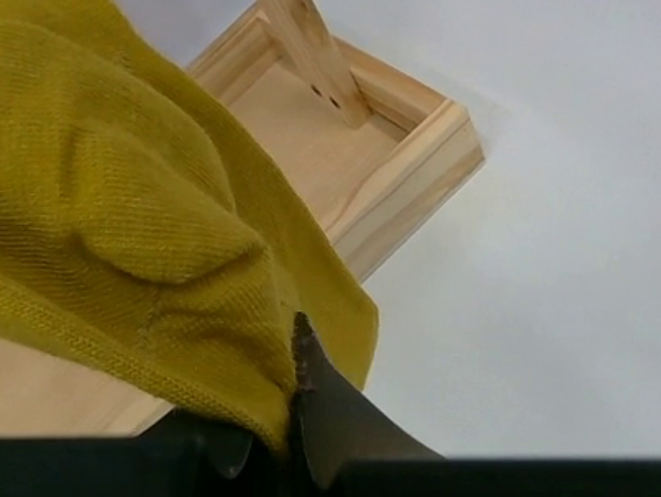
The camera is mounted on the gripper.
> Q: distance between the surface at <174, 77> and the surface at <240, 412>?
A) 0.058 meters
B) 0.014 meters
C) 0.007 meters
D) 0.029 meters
A
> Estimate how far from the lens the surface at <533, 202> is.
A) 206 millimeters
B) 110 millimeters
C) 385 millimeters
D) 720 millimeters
C
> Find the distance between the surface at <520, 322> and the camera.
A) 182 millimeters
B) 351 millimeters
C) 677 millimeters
B
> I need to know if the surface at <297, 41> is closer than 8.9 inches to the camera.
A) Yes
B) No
B
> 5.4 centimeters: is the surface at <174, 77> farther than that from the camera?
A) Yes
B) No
A
